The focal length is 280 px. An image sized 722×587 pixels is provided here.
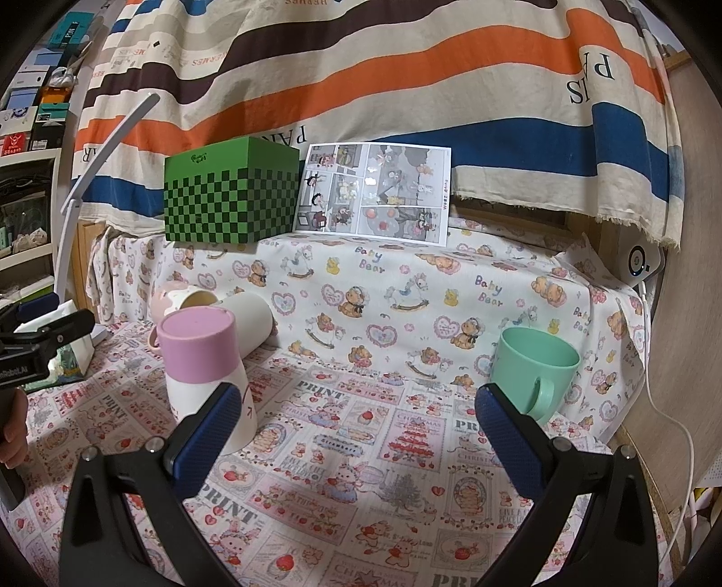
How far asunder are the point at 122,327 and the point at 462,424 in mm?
537

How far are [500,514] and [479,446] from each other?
77 millimetres

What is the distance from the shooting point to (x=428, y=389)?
11.87 inches

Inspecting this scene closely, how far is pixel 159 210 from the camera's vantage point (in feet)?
1.308

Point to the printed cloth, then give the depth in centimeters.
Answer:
(361, 451), 20.8 centimeters

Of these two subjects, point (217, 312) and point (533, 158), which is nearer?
point (217, 312)

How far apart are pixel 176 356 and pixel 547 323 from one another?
1.139 feet

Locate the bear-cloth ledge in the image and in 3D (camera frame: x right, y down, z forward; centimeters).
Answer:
(406, 280), at (4.9, -2.5, 28.4)

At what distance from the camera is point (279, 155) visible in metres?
0.322

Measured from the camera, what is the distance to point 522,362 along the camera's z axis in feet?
0.671

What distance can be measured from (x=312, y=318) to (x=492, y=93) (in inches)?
14.35

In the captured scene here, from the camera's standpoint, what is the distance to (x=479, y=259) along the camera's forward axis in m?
0.292

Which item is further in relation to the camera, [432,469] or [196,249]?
[196,249]

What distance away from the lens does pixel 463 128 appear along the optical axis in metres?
0.305

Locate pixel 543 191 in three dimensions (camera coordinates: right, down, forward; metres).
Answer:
(0.210, -0.130, 0.247)

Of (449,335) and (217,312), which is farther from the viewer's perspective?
(449,335)

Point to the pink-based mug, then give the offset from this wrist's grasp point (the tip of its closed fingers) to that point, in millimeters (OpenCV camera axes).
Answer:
(203,361), offset (-105, 1, 33)

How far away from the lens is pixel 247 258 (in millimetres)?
326

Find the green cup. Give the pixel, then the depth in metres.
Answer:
(533, 363), 0.195 metres

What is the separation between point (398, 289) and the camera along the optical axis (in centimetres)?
28.8

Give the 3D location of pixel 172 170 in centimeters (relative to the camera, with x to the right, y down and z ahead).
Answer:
(-26.6, -19.1, 29.3)
